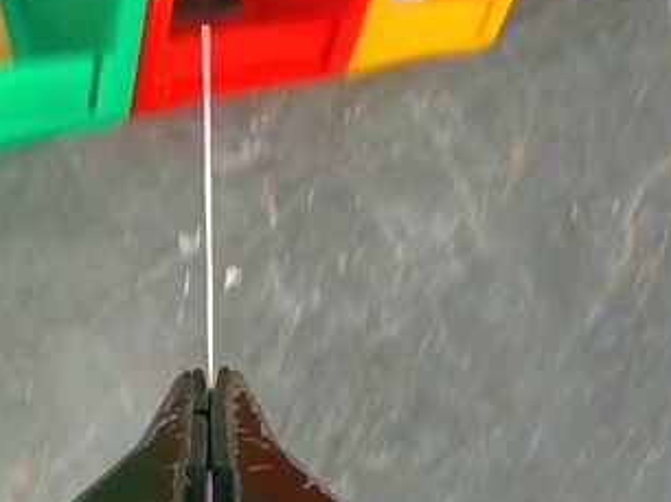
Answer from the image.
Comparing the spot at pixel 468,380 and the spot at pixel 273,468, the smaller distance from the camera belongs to the spot at pixel 273,468.
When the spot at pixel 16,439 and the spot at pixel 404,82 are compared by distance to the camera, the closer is the spot at pixel 16,439.
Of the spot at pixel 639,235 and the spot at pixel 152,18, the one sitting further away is the spot at pixel 639,235.
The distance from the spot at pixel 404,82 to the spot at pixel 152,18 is 21 centimeters.
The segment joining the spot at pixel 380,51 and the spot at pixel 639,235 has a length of 27 centimeters.
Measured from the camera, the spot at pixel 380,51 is 41 centimeters away.
